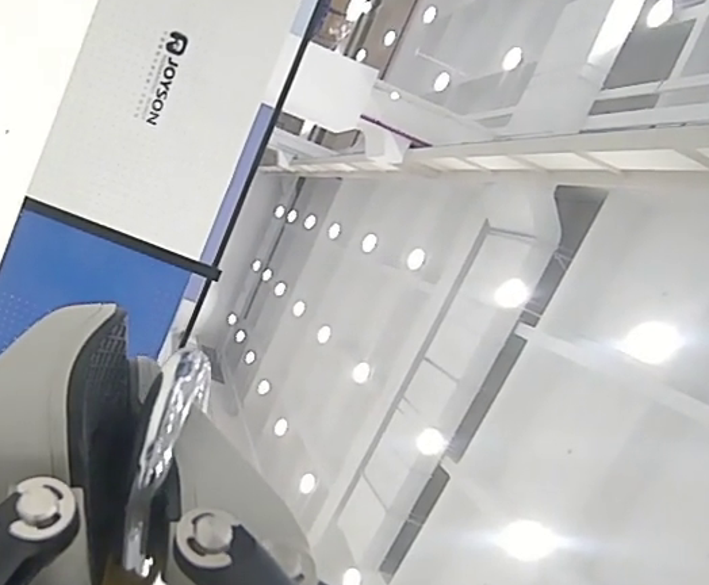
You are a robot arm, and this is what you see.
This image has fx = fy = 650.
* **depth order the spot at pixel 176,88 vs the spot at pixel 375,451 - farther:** The spot at pixel 375,451
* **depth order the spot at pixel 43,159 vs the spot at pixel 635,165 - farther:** The spot at pixel 635,165
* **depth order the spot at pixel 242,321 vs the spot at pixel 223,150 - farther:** The spot at pixel 242,321
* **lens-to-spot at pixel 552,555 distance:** 497 cm
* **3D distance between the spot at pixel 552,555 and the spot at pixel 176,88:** 410 cm
